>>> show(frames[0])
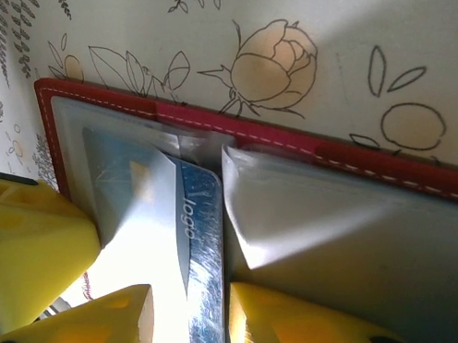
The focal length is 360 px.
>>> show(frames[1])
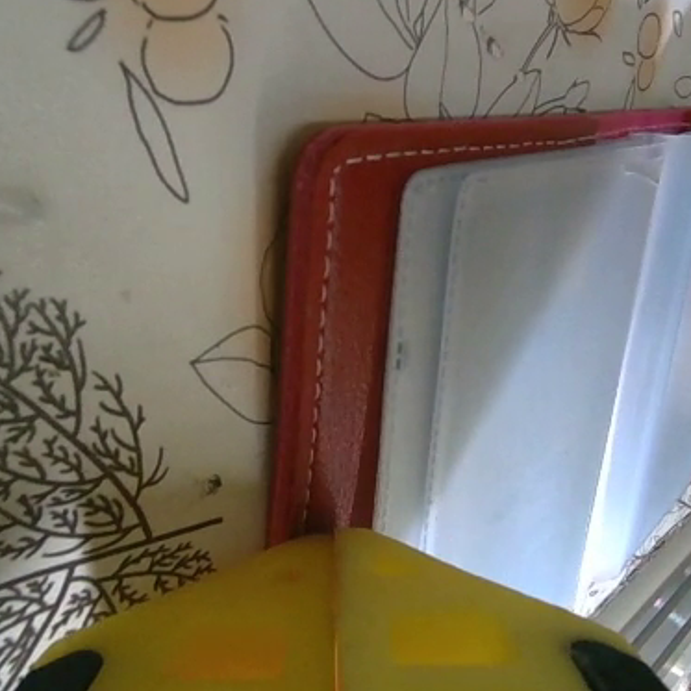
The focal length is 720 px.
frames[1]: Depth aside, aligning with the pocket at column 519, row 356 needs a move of 2.8 cm to the right and 1.7 cm up.
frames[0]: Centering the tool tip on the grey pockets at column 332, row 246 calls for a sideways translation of 2.7 cm to the right.
